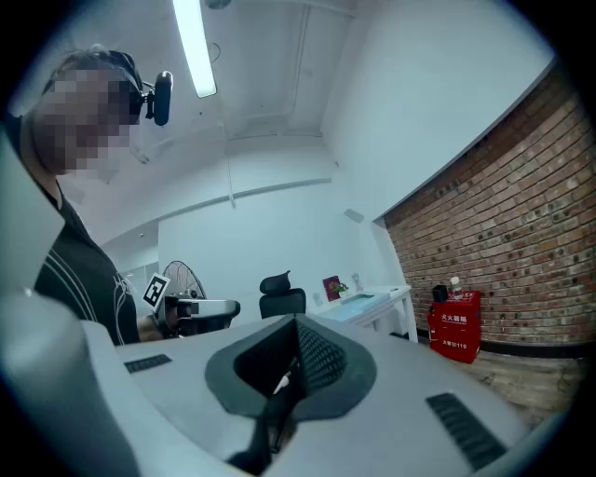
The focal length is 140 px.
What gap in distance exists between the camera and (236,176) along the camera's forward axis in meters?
1.522

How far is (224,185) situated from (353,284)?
182.4 centimetres

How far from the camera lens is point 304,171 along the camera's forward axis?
1652 millimetres

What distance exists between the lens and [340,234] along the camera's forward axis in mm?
1539

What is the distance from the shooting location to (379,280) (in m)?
1.437

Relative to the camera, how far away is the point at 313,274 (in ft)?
4.525

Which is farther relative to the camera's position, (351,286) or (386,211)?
(351,286)

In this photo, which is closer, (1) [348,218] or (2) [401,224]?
(2) [401,224]

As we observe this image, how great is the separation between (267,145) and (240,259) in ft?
5.184

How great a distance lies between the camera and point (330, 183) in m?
1.718

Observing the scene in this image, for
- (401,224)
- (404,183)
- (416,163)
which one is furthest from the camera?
(401,224)

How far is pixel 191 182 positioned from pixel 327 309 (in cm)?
208.4

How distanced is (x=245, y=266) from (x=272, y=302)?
0.446 meters

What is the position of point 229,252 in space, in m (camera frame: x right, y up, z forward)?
(-0.696, -0.102, 1.332)

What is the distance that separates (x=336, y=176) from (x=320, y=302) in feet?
5.015

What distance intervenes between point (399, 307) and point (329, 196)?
4.961ft

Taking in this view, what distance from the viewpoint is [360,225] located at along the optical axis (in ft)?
5.225

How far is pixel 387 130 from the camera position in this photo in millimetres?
886

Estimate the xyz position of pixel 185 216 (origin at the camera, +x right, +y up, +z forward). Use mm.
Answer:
(-1311, 296, 1363)

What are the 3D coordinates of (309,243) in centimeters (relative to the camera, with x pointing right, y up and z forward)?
(11.7, -1.8, 146.2)

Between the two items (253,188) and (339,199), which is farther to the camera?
(339,199)

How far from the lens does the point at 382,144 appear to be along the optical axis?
3.290 ft

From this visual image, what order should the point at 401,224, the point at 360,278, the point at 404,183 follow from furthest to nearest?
the point at 360,278, the point at 401,224, the point at 404,183
